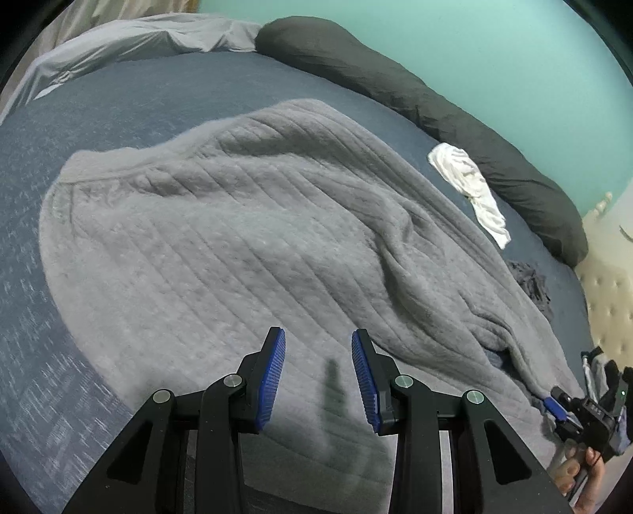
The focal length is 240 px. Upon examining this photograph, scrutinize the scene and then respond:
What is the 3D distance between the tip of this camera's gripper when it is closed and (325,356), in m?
0.03

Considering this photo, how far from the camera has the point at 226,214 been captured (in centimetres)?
15.1

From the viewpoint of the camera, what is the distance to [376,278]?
17.3 cm

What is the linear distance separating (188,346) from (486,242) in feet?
1.24

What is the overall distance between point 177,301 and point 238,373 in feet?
0.22

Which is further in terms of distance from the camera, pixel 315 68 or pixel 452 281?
pixel 315 68

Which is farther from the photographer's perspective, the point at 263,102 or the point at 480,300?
the point at 263,102

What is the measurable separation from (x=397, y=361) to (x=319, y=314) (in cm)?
7.3

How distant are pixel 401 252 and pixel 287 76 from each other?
70.6 cm

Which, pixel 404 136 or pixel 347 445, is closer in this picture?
pixel 347 445

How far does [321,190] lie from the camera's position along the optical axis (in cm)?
19.8

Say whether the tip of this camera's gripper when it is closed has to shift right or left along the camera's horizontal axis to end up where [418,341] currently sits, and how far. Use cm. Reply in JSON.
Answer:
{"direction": "right", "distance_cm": 7.5}

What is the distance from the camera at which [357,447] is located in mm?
117

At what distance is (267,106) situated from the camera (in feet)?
1.17

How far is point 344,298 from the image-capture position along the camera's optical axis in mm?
162

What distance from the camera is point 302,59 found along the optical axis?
64.6cm

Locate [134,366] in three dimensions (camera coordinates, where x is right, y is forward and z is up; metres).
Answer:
(-0.094, 0.092, -0.050)

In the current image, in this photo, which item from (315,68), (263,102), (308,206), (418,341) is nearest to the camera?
(418,341)

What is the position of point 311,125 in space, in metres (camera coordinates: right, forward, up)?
(-0.006, 0.229, 0.153)

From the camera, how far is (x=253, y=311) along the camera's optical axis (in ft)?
0.45

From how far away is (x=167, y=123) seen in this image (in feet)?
0.74

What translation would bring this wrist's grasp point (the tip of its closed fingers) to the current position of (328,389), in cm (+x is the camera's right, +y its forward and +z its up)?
(0.7, 0.4, -3.7)

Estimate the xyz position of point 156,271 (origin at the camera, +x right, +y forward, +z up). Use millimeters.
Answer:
(-95, 121, -1)

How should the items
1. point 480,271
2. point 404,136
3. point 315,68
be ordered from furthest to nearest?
point 315,68 > point 404,136 > point 480,271

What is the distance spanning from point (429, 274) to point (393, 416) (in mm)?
176

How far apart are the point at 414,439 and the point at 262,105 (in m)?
0.47

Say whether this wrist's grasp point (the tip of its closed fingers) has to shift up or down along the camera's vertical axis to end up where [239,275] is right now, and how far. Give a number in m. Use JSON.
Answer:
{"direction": "up", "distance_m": 0.031}
